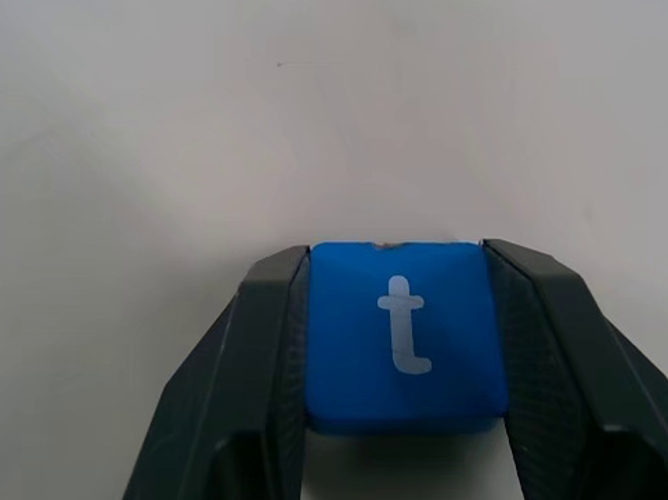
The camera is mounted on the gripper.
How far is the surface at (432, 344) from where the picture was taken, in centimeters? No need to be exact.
About 9 cm from the camera.

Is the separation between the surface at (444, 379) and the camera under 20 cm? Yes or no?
Yes

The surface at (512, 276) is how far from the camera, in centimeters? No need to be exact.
8 cm from the camera.

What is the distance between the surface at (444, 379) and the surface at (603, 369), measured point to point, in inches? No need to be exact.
They're about 1 in apart.

